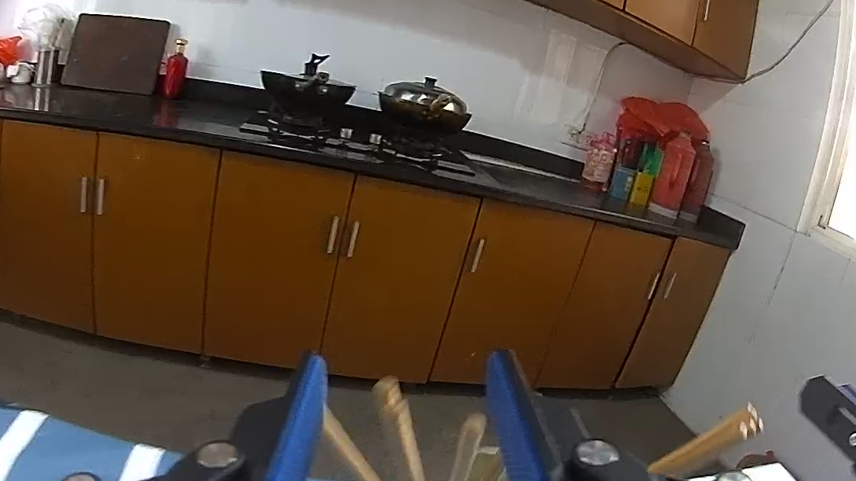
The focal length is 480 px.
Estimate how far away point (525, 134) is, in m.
1.948
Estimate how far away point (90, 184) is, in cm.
116.1
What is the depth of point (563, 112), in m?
1.943
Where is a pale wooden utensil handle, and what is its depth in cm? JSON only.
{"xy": [739, 426], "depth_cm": 19.8}
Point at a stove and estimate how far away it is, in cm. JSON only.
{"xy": [385, 145], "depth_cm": 148.5}
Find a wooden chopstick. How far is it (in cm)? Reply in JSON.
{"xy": [394, 412], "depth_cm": 17.4}
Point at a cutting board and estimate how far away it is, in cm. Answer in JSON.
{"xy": [115, 53], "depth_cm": 146.8}
